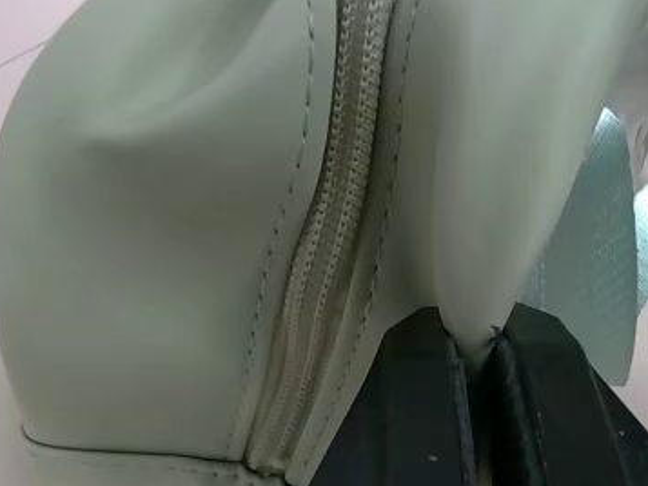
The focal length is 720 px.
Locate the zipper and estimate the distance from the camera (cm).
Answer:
(338, 200), 9.6 cm

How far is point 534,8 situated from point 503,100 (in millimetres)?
13

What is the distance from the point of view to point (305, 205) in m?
0.097

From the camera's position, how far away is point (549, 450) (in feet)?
0.204

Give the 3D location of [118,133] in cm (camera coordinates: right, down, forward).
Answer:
(-2.8, -1.5, 10.2)

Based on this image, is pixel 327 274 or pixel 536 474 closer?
pixel 536 474

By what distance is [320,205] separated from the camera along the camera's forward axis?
9.7 cm

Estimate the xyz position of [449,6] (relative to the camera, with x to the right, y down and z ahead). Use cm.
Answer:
(1.5, -2.8, 8.5)

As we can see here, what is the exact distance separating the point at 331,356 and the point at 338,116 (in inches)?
1.38

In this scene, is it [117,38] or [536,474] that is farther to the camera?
[117,38]

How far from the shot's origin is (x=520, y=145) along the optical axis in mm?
81

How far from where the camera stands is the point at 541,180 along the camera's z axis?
3.17 inches

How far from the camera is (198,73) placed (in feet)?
0.340

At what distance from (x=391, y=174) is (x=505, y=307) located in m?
0.024

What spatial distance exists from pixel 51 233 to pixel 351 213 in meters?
0.047

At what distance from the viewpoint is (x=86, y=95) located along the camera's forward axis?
0.351 ft

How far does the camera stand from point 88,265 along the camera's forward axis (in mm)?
111

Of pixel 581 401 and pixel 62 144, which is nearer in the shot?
pixel 581 401
